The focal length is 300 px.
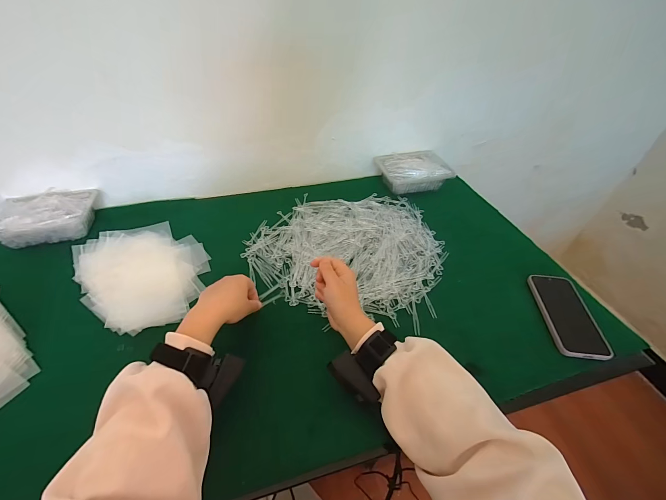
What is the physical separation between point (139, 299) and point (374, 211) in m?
0.493

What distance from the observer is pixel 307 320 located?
516mm

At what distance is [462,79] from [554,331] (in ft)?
1.995

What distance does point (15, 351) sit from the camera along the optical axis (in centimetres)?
42.5

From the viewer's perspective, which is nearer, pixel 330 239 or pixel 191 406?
pixel 191 406

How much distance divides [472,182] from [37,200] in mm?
1110

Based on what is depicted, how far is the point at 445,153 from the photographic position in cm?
83.5

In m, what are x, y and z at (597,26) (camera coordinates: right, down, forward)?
(1.073, -0.905, 1.198)

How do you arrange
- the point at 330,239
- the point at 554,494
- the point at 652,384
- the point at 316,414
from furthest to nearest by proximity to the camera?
the point at 652,384 > the point at 330,239 > the point at 316,414 > the point at 554,494

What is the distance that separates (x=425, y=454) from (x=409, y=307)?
22.2 centimetres

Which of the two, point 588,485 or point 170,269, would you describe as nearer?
point 170,269

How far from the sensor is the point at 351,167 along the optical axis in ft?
2.570

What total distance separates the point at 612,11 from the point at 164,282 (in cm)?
177.1

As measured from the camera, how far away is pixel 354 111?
753 millimetres

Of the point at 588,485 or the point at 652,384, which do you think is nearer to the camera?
the point at 588,485

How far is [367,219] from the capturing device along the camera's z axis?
2.175 ft

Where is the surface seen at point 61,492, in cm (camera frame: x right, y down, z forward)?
(-24.7, 22.1, 26.9)

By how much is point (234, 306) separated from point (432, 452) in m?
0.300

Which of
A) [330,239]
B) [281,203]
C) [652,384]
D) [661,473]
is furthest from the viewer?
[652,384]

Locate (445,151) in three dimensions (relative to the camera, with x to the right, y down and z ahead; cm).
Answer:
(31.8, -27.8, 83.2)

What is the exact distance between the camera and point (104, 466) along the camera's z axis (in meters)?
0.279

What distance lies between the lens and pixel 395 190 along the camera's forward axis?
0.741 meters

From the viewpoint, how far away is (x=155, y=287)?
50.6 centimetres
